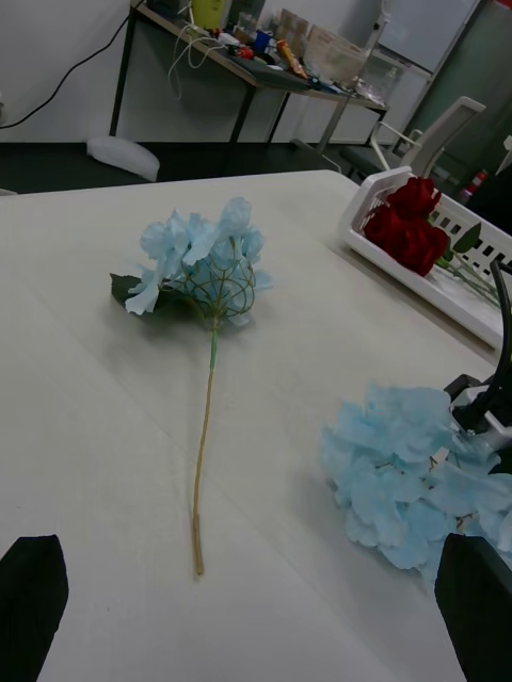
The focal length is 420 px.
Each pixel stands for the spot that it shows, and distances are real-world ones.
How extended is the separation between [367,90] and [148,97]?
1.588 meters

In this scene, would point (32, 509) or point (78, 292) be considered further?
point (78, 292)

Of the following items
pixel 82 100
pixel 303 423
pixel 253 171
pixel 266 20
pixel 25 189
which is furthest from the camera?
pixel 253 171

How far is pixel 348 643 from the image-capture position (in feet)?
0.880

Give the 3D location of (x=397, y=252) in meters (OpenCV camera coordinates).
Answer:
(0.233, -0.146, 0.679)

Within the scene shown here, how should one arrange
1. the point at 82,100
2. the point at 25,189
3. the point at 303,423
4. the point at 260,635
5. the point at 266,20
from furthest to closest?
the point at 266,20, the point at 82,100, the point at 25,189, the point at 303,423, the point at 260,635

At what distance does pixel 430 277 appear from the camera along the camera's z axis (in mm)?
757

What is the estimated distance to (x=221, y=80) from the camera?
2.602 metres

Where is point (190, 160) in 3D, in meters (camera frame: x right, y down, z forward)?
(-0.404, -1.160, 2.664)

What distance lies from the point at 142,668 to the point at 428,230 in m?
0.648

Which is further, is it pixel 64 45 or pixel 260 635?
pixel 64 45

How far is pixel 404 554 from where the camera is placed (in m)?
0.296

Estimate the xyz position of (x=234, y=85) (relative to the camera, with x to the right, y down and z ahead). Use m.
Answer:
(-0.128, -1.676, 2.714)

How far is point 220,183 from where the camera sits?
0.723 meters

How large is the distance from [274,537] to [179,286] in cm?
23.4

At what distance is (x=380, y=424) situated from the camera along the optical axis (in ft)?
1.034

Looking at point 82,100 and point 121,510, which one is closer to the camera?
point 121,510

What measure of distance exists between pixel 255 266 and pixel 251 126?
310.7 cm

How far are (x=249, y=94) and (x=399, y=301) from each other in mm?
1518

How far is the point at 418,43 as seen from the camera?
389.9 centimetres

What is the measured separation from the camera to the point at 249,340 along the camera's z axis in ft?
1.472

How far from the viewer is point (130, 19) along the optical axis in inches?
75.98

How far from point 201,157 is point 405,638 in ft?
9.561
